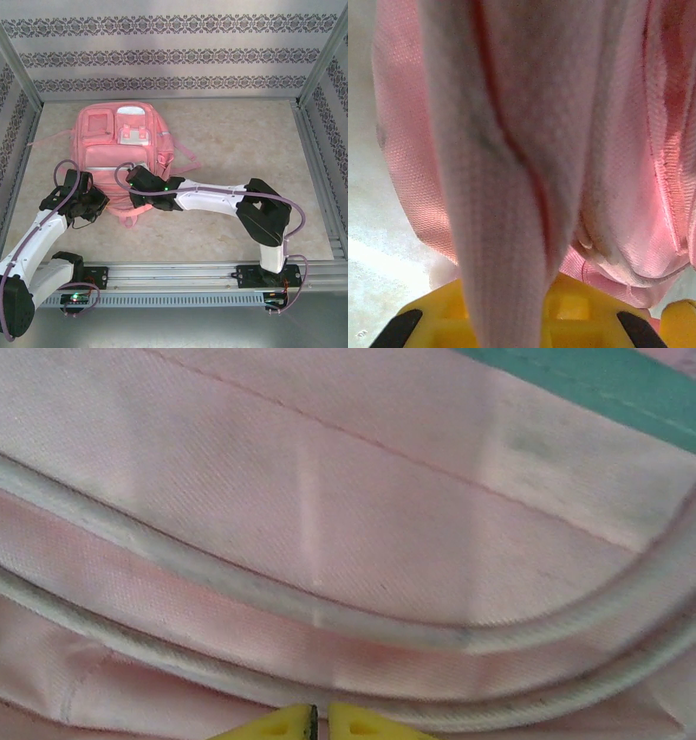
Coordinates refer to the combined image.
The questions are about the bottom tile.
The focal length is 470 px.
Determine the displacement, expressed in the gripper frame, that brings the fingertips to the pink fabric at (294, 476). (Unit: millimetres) left by 5, up by 49, forward by 10
